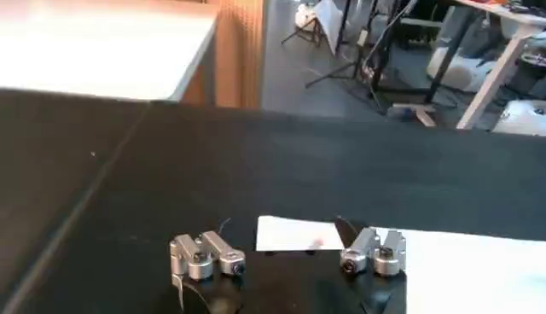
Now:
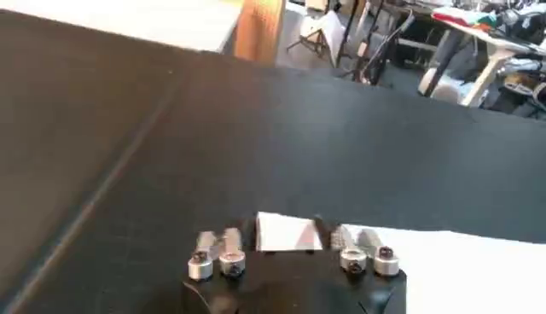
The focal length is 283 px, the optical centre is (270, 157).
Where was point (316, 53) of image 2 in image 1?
[313, 43]
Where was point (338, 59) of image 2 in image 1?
[337, 48]
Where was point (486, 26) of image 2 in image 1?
[502, 0]
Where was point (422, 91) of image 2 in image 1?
[432, 75]
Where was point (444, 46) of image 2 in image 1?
[451, 22]
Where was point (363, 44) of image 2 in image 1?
[364, 32]
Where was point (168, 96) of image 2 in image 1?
[80, 206]
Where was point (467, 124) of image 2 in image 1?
[530, 171]
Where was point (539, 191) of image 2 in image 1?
out of view
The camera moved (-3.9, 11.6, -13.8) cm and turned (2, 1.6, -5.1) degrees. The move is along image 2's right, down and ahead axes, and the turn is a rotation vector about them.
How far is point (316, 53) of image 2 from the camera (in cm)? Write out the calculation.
Same point in image 1: (313, 43)
Lens distortion: small
Corrected for the turn = (313, 43) rotated by (-2, -1.6, 5.1) degrees = (314, 59)
Parallax in y = 59 - 53 = 6 px, too small to triangulate
Depth ≈ 337.6 cm
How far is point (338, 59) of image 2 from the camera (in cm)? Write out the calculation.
Same point in image 1: (337, 48)
Lens distortion: small
Corrected for the turn = (337, 48) rotated by (-2, -1.6, 5.1) degrees = (337, 66)
Parallax in y = 66 - 59 = 7 px, too small to triangulate
Depth ≈ 315.7 cm
